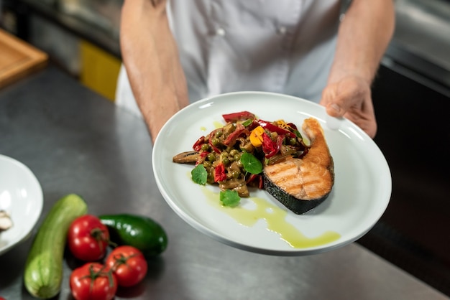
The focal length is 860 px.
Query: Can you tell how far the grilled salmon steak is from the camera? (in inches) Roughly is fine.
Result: Approx. 43 inches
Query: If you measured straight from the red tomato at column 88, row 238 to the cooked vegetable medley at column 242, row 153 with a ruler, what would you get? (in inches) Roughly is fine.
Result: Approx. 12 inches
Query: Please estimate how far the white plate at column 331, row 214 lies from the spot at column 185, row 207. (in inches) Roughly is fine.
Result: Approx. 7 inches
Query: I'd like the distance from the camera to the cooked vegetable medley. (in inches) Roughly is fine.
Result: Approx. 43 inches
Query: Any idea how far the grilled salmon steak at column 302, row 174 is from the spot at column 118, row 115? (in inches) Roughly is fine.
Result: Approx. 23 inches
